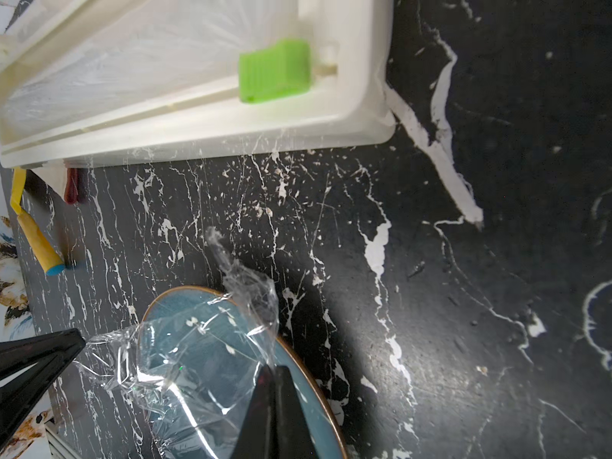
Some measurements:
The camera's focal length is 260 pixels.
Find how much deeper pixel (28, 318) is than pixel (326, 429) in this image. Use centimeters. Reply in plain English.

46.0 cm farther.

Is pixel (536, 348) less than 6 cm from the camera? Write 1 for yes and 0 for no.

0

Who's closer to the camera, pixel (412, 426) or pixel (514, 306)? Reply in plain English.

Pixel (514, 306), it seems.

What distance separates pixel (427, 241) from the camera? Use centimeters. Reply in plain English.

Somewhere near 14.2 cm.

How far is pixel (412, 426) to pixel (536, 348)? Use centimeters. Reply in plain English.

Close to 7.7 cm.

